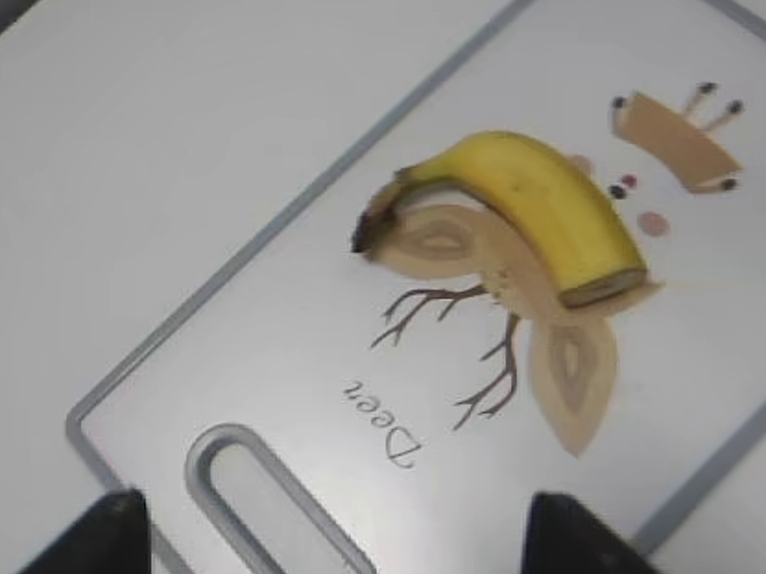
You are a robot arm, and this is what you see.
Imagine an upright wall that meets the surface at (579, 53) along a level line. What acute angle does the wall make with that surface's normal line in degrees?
1
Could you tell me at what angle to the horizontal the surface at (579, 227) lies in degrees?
12
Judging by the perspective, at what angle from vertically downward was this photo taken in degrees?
23
